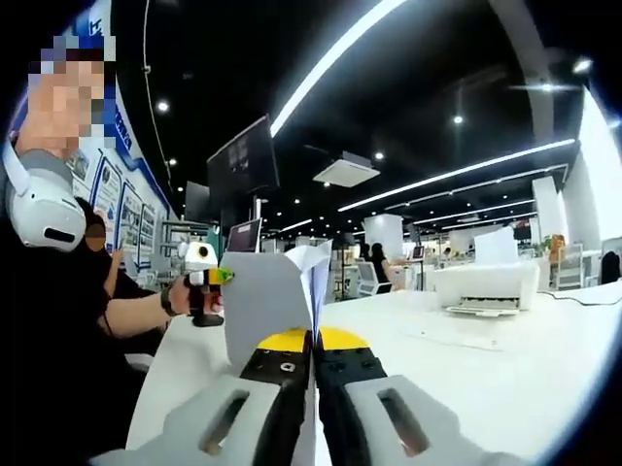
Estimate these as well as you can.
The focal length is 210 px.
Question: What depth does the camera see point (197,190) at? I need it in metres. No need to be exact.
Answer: About 1.59 m

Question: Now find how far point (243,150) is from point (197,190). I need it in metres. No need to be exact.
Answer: About 0.95 m

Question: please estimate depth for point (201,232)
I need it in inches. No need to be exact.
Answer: About 182 in

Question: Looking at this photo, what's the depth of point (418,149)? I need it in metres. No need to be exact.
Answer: About 3.11 m

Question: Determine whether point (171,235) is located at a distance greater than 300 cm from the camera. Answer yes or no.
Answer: Yes

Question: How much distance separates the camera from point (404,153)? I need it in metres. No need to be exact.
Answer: About 3.29 m

